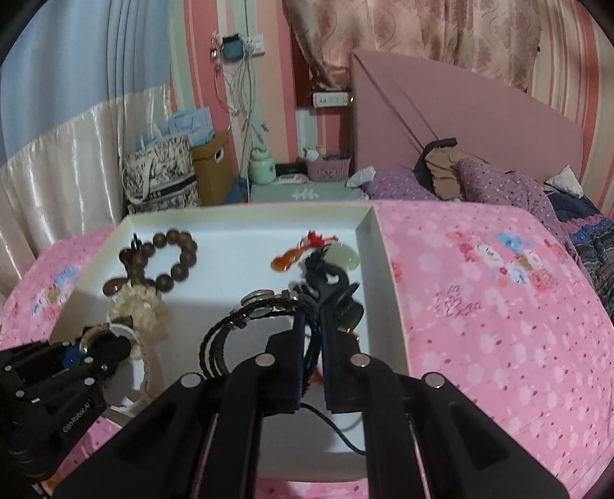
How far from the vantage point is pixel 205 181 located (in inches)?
32.25

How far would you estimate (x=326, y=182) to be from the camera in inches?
39.69

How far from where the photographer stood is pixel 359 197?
891 mm

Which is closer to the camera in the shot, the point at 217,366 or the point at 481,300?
the point at 217,366

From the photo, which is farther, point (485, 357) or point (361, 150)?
point (361, 150)

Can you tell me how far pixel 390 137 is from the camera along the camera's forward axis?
2.879ft

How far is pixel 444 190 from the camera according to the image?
0.788 metres

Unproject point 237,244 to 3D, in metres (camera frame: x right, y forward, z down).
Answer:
(-0.077, 0.262, -0.005)

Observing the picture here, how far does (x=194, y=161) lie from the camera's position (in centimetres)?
76.2

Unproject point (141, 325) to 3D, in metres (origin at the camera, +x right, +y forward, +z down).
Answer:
(-0.140, 0.164, 0.065)

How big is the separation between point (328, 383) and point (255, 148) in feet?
3.542

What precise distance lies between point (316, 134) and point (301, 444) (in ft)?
3.579

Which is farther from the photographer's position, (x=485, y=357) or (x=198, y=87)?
(x=198, y=87)

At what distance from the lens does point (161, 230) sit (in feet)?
0.930

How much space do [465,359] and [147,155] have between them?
84.8cm

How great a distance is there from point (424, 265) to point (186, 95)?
1128mm

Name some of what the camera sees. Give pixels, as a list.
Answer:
- black braided cord bracelet (247,318)

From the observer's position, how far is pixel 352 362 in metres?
0.073
